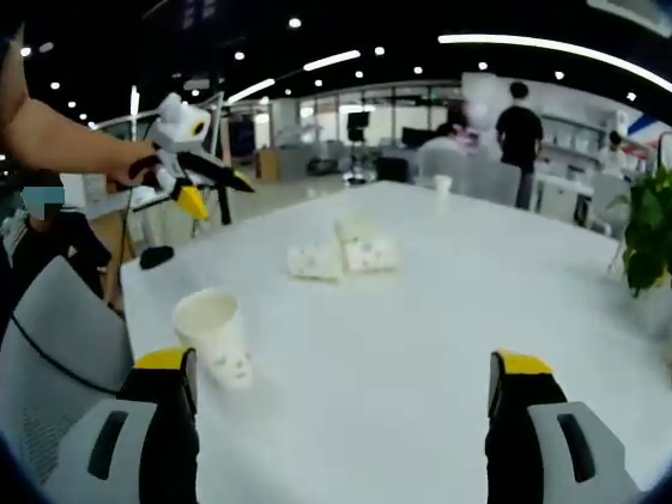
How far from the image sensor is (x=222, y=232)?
2.193 ft

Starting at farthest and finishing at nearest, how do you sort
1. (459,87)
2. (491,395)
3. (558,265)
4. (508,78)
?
(459,87) → (508,78) → (558,265) → (491,395)

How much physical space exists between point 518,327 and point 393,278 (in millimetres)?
232

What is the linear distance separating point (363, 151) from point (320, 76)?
2.21 m

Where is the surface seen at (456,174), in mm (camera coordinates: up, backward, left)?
(423, -1236, -664)

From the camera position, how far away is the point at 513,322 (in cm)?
30.4

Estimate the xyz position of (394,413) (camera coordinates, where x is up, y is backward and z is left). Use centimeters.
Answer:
(-16.2, -21.1, -5.7)

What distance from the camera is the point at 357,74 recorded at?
4687 millimetres

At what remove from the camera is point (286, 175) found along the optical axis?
5022 mm

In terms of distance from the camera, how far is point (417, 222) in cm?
70.7

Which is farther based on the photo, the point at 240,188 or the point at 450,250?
the point at 450,250

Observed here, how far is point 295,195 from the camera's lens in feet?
13.16

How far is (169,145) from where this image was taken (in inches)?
10.55

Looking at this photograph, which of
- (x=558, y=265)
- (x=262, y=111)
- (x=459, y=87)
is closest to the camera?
(x=558, y=265)

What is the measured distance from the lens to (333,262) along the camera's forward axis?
16.69 inches

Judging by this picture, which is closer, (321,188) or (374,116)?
(321,188)

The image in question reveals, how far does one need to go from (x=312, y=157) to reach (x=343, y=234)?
5.01 metres

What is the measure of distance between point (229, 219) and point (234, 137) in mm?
5235

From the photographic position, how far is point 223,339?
0.666 feet

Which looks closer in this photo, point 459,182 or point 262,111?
point 459,182

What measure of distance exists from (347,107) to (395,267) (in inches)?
222.43

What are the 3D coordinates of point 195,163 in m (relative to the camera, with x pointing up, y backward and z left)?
(0.138, -0.342, 0.224)

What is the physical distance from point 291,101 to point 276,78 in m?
0.67
